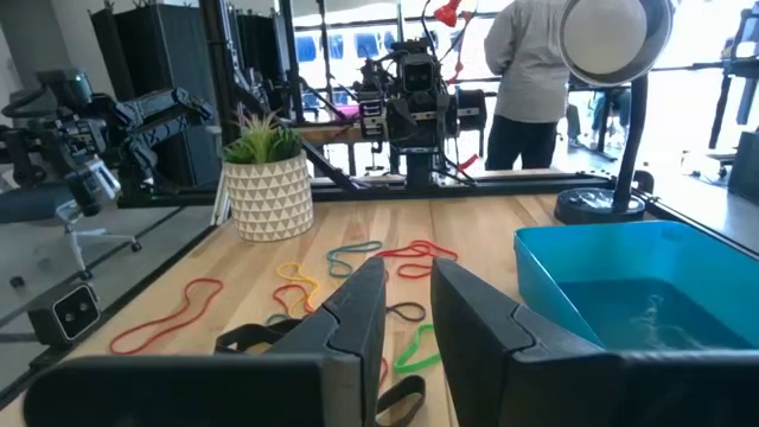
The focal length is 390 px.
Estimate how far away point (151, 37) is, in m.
3.393
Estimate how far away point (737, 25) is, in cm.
363.4
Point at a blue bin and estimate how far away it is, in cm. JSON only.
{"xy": [644, 285], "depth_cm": 42.5}
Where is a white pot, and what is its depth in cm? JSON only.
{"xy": [267, 187], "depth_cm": 57.5}
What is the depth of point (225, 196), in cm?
71.6
